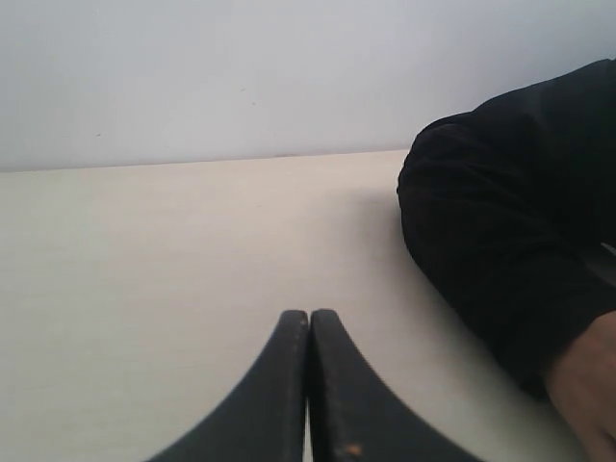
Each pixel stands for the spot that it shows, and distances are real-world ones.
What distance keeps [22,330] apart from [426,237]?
348 millimetres

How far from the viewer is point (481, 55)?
71.0cm

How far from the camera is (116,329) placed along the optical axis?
39.4 cm

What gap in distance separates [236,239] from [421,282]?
0.652ft

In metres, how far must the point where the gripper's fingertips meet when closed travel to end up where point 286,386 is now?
0.04

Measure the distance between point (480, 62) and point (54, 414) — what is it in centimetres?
68.6

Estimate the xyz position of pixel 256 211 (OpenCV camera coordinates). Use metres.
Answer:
(-0.060, -0.002, 0.569)

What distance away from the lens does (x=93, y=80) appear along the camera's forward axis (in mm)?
615

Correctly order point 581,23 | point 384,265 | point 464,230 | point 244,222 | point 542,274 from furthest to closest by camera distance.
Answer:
1. point 581,23
2. point 244,222
3. point 384,265
4. point 464,230
5. point 542,274

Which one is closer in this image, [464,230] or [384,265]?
[464,230]

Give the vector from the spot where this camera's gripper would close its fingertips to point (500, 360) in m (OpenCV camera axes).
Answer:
(0.133, 0.069, 0.213)

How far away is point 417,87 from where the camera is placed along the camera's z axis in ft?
2.35

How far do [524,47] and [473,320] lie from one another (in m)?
0.53

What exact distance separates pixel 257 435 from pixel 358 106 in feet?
2.23

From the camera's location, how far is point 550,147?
427mm

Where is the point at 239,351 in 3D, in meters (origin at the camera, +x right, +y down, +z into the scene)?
(-0.053, 0.110, 0.377)

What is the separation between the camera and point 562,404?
0.29 meters

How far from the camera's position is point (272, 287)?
0.45 metres

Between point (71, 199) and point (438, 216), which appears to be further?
point (71, 199)

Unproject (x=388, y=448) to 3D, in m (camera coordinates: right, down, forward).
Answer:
(0.011, 0.031, 0.064)

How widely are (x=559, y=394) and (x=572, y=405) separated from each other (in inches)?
0.42

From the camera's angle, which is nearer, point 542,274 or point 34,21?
point 542,274

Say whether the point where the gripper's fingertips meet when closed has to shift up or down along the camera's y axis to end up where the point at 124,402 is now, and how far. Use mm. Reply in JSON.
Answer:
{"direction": "down", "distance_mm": 99}

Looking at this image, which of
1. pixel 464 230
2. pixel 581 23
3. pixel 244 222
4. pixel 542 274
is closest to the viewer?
pixel 542 274

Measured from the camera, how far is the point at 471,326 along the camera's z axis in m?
0.36

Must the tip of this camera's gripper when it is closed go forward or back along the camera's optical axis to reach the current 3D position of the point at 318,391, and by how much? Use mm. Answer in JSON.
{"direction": "back", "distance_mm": 27}

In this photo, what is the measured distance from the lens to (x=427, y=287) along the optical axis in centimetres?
45.5
